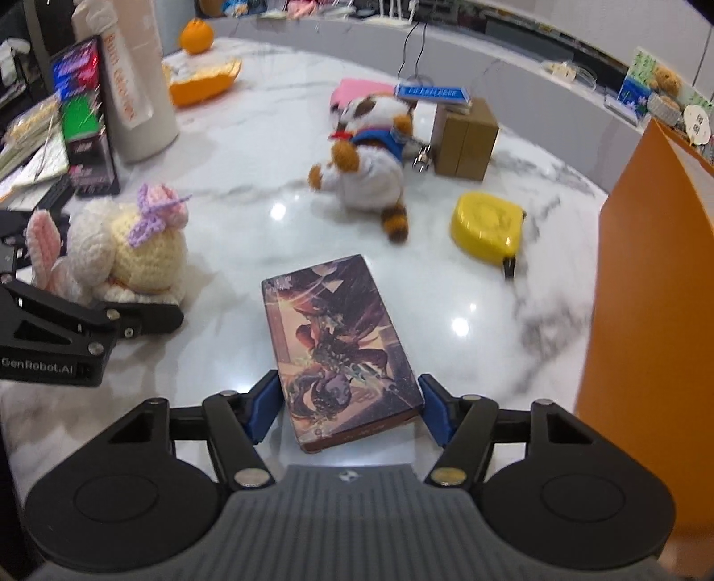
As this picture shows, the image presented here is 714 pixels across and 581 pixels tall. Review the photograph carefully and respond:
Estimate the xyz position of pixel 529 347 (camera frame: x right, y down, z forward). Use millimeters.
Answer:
(106, 27, 179)

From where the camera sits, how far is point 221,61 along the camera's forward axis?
475mm

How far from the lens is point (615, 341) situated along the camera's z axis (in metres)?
0.144

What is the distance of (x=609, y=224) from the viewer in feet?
0.705

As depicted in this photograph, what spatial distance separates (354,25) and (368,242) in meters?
1.461

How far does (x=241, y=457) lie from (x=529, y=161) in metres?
0.357

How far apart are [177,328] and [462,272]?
17.9 centimetres

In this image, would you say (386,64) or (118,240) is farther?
(386,64)

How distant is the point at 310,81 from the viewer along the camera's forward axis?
0.385m

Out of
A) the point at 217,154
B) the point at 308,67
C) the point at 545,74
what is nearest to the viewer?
the point at 217,154

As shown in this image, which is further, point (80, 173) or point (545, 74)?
point (545, 74)

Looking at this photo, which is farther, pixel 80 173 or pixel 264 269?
pixel 80 173

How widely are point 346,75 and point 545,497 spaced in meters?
0.506

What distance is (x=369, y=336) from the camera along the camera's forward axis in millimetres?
135

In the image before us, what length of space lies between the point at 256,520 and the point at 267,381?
81 millimetres

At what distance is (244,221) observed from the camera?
22.8 centimetres

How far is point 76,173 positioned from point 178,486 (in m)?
0.344

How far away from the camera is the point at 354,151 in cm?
18.2

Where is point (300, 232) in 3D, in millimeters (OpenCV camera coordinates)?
(-34, -46, 223)

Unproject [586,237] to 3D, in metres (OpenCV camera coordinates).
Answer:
(0.202, -0.054, 0.234)

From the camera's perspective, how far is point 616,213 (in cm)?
20.7

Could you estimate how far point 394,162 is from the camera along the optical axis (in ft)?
0.650

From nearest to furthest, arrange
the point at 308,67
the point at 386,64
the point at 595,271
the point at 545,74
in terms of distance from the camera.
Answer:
1. the point at 595,271
2. the point at 308,67
3. the point at 545,74
4. the point at 386,64
